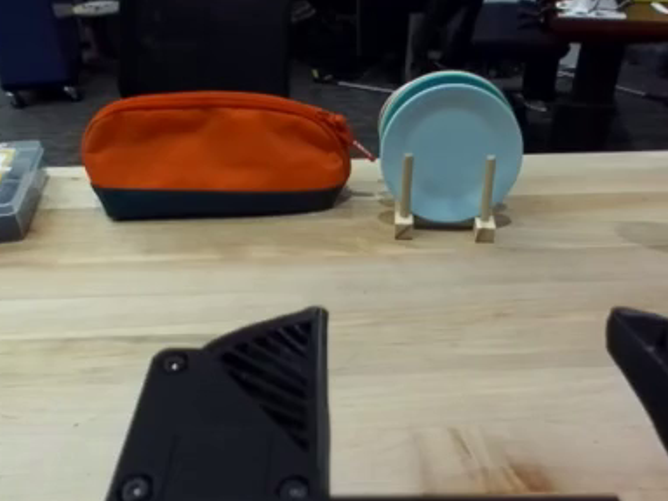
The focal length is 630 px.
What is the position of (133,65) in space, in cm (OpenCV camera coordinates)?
(-49.4, -45.5, 157.3)

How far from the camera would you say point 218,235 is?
1.811 feet

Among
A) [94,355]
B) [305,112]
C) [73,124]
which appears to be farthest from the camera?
[73,124]

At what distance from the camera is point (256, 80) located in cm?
150.2

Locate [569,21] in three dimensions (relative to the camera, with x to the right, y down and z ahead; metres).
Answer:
(0.556, -0.538, 1.514)

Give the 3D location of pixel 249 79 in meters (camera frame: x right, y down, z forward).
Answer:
(-0.198, -0.402, 1.504)

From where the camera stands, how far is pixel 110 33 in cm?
376.5

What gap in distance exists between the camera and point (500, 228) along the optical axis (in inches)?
21.91

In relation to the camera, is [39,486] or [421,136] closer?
[39,486]

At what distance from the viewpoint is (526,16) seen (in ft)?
6.80

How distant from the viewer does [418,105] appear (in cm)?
50.9

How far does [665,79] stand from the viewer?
3412 millimetres

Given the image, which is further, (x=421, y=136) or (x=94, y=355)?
(x=421, y=136)

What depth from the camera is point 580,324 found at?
0.45 metres

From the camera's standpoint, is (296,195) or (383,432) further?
(296,195)

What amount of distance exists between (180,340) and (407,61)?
2.33 metres

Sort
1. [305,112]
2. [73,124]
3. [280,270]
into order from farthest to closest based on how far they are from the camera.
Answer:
[73,124] → [305,112] → [280,270]

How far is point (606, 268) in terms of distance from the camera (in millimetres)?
505

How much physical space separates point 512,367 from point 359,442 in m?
0.12

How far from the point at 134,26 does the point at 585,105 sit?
1161mm

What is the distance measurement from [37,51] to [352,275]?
3.17 m

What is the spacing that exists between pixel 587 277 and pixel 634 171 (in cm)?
20.7

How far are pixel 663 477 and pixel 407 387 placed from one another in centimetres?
15.0
